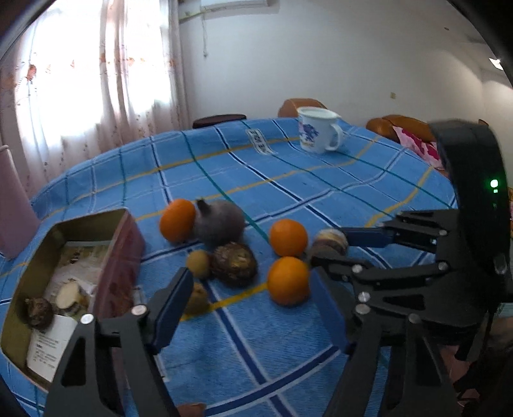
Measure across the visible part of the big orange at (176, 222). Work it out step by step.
Actual size: about 4.6 cm
Edge pixels: (171, 242), (183, 199)
Size in pixels = sqrt((183 - 171)^2 + (242 - 199)^2) = 45 px
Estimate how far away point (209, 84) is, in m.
2.004
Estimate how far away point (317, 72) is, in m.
1.835
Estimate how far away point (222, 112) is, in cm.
223.3
